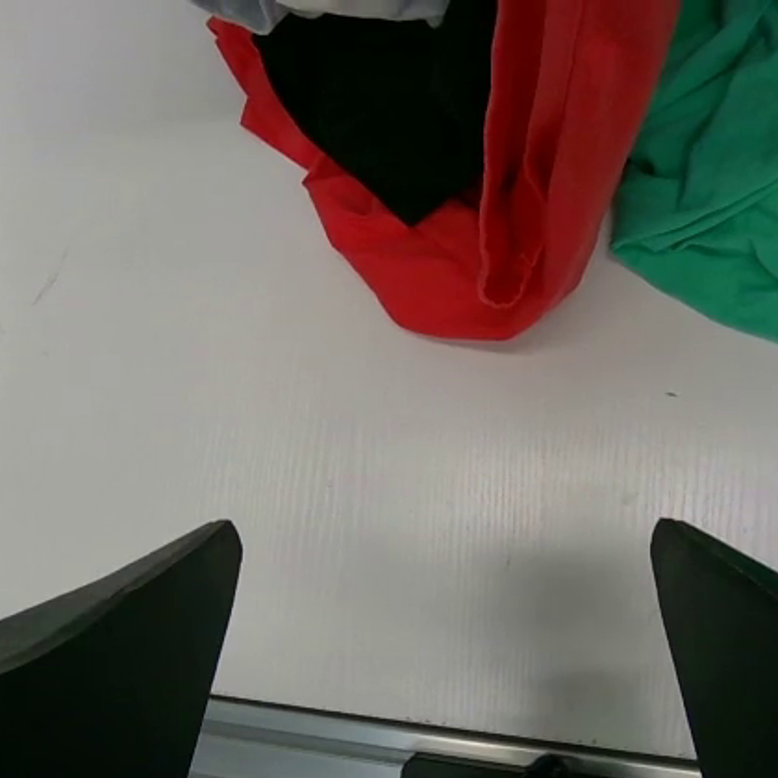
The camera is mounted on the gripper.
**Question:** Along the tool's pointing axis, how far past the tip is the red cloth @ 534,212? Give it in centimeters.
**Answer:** 17.1 centimeters

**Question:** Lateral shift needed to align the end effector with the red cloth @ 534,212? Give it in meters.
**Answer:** right 0.035 meters

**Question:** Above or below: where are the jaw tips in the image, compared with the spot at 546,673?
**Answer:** above

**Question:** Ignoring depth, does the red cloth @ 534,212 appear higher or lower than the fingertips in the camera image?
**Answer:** higher

